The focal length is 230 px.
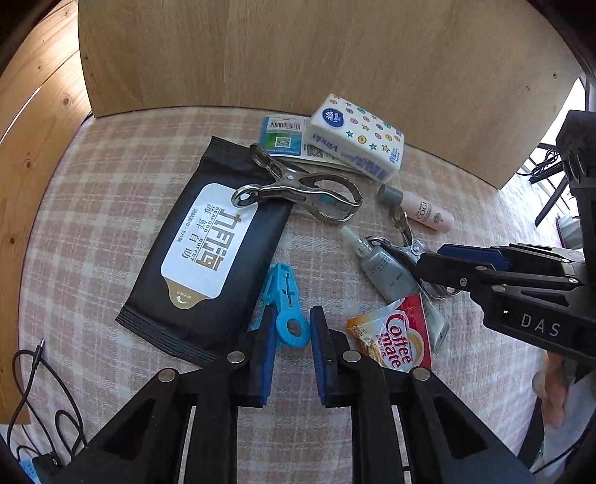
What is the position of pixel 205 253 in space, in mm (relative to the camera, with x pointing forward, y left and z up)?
(122, 49, -1)

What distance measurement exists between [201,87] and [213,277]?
0.169 meters

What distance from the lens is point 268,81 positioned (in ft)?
0.507

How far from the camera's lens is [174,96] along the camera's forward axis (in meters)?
0.158

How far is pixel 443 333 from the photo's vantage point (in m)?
0.143

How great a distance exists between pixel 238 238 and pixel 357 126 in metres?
0.114

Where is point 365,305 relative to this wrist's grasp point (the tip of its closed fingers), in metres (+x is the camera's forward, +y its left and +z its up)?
(0.012, -0.047, -0.001)

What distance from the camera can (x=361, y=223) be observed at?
0.525 feet

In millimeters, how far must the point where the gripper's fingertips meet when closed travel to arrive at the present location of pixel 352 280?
45

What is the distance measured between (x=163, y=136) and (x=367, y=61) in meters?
0.183

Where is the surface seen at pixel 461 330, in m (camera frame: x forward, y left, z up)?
(0.149, -0.144, -0.068)

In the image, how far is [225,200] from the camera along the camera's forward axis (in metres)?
0.134

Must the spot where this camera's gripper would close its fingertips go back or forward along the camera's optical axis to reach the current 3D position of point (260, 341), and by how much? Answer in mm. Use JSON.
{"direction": "back", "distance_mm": 45}

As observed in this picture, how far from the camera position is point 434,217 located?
0.155 m

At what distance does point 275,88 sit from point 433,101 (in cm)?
14.6

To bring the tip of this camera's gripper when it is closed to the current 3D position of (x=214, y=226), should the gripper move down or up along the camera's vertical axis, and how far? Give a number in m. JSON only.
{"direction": "up", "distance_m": 0.049}

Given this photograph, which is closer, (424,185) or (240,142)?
(240,142)

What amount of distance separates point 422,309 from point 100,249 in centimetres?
23.2

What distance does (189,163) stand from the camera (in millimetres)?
153

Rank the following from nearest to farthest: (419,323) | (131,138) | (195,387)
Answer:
(195,387)
(419,323)
(131,138)

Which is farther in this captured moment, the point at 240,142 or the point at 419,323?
the point at 240,142

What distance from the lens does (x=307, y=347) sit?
128 mm

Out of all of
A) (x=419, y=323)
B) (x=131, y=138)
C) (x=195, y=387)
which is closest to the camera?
(x=195, y=387)

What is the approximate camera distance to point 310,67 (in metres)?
0.142

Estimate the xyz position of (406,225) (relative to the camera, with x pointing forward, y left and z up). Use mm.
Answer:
(157, -85, 19)

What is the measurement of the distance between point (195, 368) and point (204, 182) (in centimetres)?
11.5
